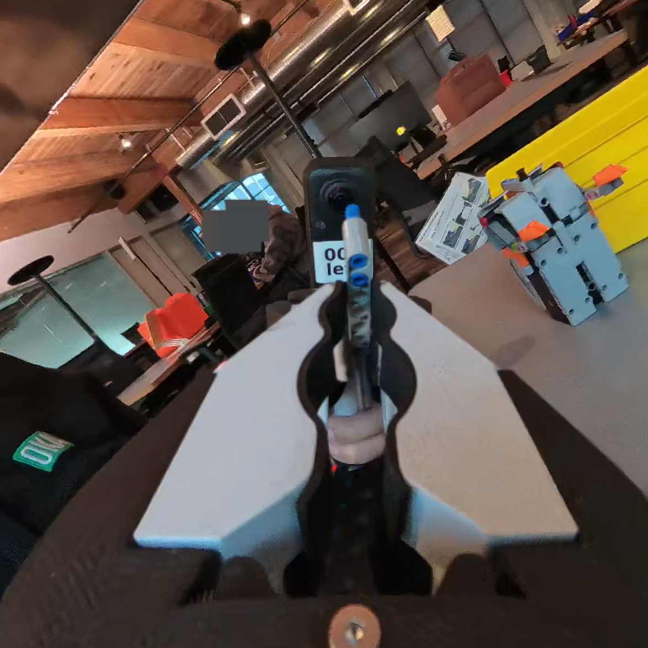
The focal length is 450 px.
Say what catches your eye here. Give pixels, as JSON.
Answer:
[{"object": "partly built grey model", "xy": [556, 246]}]

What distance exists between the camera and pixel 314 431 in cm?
8.1

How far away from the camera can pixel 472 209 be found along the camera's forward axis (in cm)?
156.4

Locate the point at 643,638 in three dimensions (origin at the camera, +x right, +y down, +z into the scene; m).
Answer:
(0.038, 0.037, 0.050)

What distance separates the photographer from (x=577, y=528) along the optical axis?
0.062 m

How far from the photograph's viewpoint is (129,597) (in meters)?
0.060

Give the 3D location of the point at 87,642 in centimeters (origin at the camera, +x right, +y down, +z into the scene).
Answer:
(-2.7, 3.8, 5.6)

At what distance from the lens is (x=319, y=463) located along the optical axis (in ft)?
0.247

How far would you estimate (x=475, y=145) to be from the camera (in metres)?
1.554

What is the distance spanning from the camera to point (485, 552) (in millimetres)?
61

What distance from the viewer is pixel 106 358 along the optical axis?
3.508 meters
